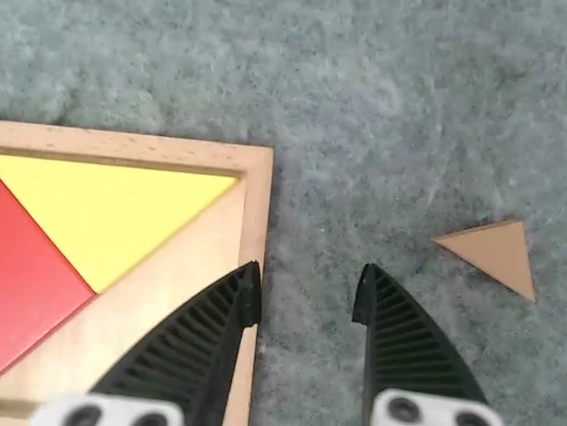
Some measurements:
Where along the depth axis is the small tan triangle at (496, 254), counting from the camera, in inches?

6.4

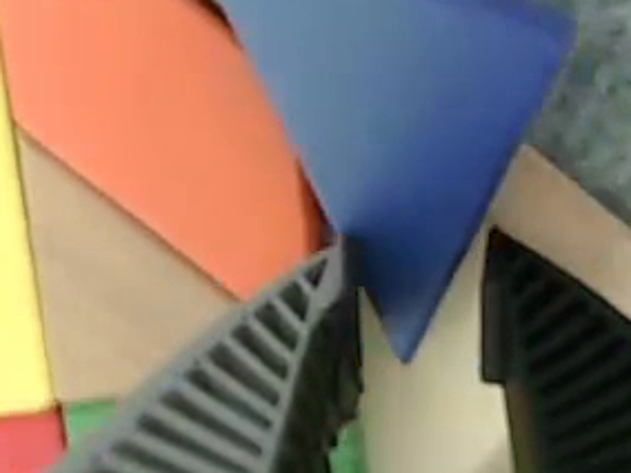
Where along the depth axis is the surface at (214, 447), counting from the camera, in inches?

3.8

